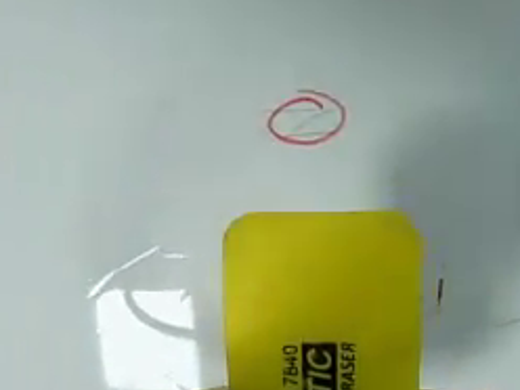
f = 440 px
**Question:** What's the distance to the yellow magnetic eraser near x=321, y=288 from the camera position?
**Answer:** ~9.6 centimeters

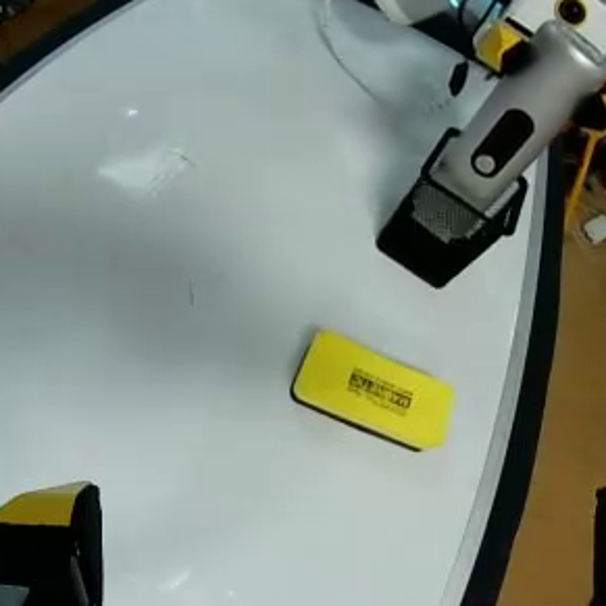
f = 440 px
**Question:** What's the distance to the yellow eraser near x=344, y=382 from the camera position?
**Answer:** ~28.9 centimeters

